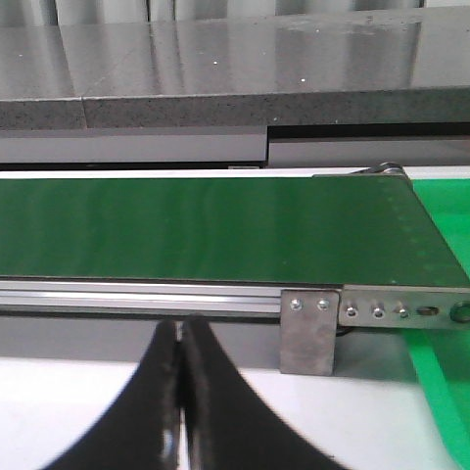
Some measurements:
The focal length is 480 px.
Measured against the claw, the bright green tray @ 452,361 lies right.
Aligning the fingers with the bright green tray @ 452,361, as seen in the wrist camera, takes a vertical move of 4.9 inches down.
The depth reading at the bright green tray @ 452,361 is 12.4 inches.
